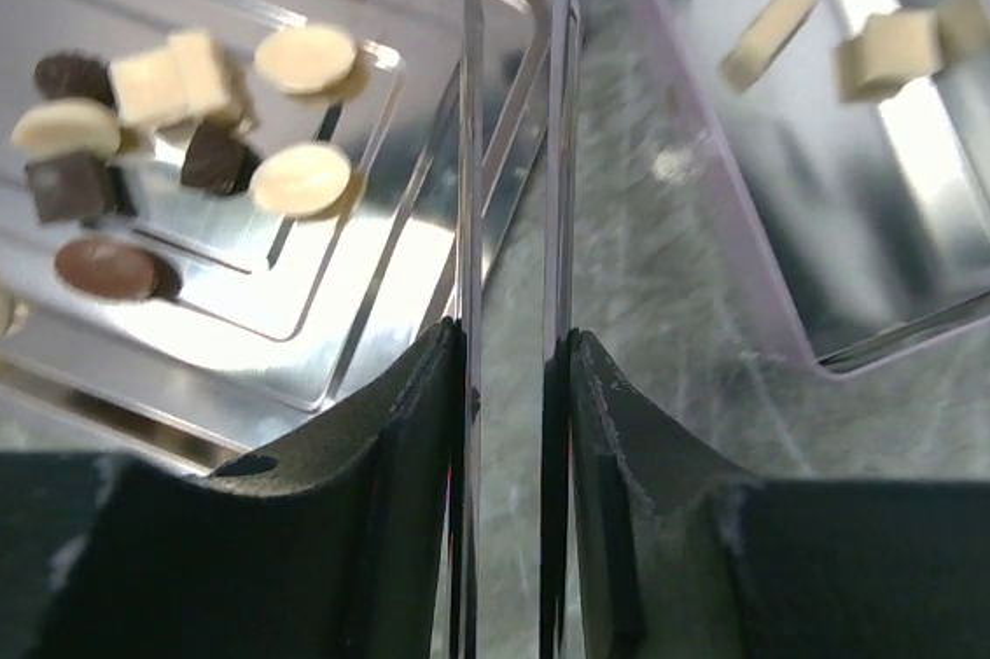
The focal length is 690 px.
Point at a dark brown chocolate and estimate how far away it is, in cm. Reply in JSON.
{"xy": [69, 186], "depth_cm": 26.7}
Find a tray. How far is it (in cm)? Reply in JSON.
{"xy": [901, 221], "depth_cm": 29.0}
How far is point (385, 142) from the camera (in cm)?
29.1
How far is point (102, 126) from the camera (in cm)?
27.1
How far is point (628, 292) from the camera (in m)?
0.288
